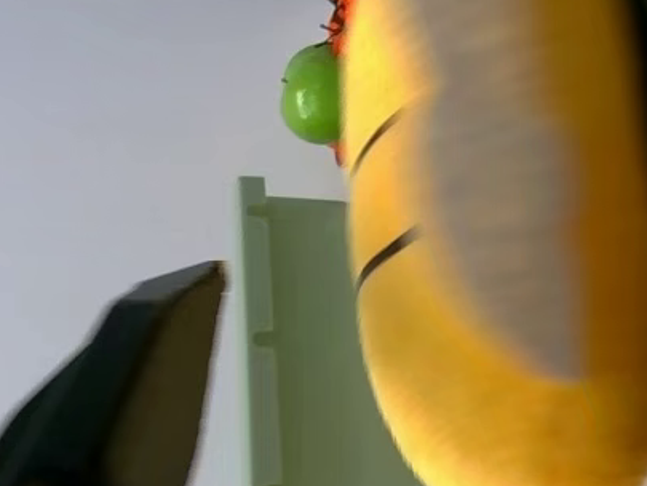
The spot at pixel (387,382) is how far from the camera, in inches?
3.7

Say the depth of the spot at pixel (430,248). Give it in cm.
8.3

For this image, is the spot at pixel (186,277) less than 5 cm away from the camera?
no

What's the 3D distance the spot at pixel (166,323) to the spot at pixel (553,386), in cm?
4.7

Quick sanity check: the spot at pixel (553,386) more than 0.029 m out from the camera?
yes

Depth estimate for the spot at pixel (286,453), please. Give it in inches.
15.2

